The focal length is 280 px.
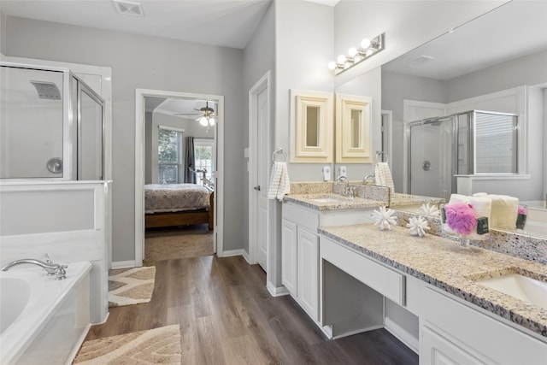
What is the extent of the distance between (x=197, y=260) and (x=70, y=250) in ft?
5.39

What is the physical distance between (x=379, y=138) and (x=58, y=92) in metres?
2.76

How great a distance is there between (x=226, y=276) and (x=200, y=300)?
0.55m

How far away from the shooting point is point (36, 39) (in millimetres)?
3006

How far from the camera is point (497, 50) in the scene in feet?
4.36

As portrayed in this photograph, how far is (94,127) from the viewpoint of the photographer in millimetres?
2951

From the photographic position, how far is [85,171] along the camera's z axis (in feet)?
8.84

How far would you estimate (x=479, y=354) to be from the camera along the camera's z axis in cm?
83

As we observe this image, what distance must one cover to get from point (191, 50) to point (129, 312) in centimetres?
303

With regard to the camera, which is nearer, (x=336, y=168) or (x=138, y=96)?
(x=336, y=168)

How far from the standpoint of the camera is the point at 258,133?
3.30 metres

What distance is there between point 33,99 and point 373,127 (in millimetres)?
2981

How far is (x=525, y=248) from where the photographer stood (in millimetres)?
1179

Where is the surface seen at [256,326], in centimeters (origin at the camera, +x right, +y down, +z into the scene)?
(-12, 107, 204)

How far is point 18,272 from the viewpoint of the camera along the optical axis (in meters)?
1.77

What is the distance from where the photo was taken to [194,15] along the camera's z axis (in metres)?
2.91

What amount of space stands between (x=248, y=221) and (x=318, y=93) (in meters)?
1.77

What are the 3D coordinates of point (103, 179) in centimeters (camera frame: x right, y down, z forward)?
(-193, -4, 314)

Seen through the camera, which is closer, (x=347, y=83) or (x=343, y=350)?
(x=343, y=350)

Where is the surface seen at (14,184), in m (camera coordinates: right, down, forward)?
(-1.81, 0.01, 1.92)

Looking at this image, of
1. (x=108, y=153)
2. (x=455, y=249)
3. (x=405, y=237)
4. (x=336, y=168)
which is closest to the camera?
(x=455, y=249)

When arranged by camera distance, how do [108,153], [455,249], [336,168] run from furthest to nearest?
1. [108,153]
2. [336,168]
3. [455,249]

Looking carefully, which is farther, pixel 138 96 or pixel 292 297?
pixel 138 96
